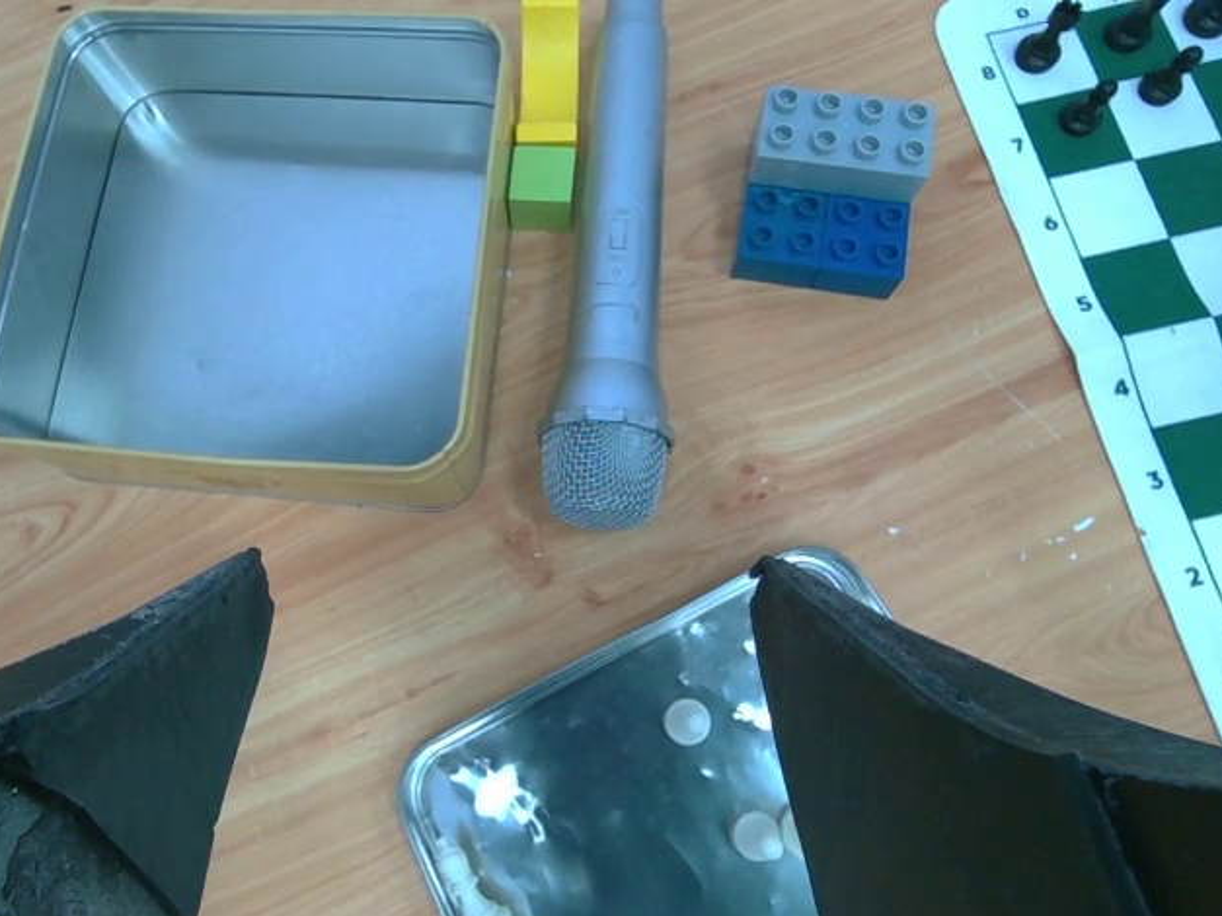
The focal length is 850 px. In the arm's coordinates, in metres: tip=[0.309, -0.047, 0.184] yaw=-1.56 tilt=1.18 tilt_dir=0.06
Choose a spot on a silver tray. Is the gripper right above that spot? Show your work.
Silver tray: pixel (591, 809)
Going straight down, the gripper lands at: (560, 653)
Gap right in the image ~ 0.011 m
Gap up in the image ~ -0.054 m
Image right, in the arm's axes = (cos(yaw), sin(yaw)) = (cos(-1.56), sin(-1.56)) = (0.011, -1.000)
Image up, in the arm's axes = (-sin(yaw), cos(yaw)) = (1.000, 0.011)
Move = gap right * image right + gap up * image up = 0.011 * (0.011, -1.000) + (-0.054) * (1.000, 0.011) = (-0.054, -0.012) m
Goal = tip + move = (0.309, -0.047) + (-0.054, -0.012) = (0.255, -0.059) m
Length of the move = sqrt((-0.054)**2 + (-0.012)**2) = 0.055 m
Lined up (within 0.02 m)? 0.055 >= 0.02, so no
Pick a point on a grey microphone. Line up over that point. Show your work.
Grey microphone: pixel (609, 439)
Going straight down, the gripper lands at: (560, 653)
Gap right in the image ~ 0.020 m
Gap up in the image ~ 0.068 m
Image right, in the arm's axes = (cos(yaw), sin(yaw)) = (cos(-1.56), sin(-1.56)) = (0.011, -1.000)
Image up, in the arm's axes = (-sin(yaw), cos(yaw)) = (1.000, 0.011)
Move = gap right * image right + gap up * image up = 0.020 * (0.011, -1.000) + 0.068 * (1.000, 0.011) = (0.068, -0.019) m
Goal = tip + move = (0.309, -0.047) + (0.068, -0.019) = (0.377, -0.066) m
Length of the move = sqrt(0.068**2 + (-0.019)**2) = 0.071 m
Lined up already (within 0.02 m)? 0.071 >= 0.02, so no
